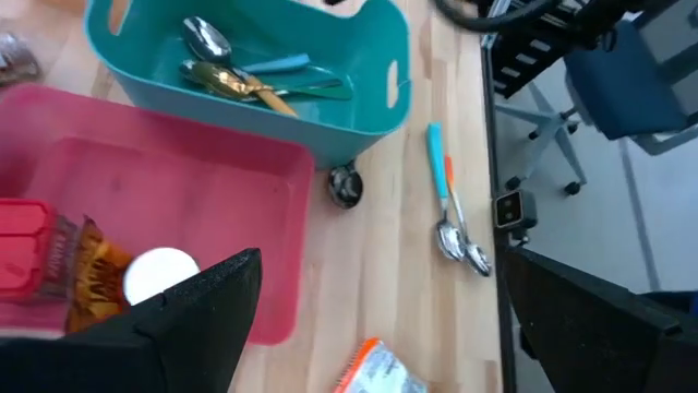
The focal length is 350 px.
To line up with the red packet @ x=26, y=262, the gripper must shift left.
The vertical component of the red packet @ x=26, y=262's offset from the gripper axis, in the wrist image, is 2.4 inches down.
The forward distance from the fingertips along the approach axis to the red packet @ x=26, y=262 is 4.1 inches.
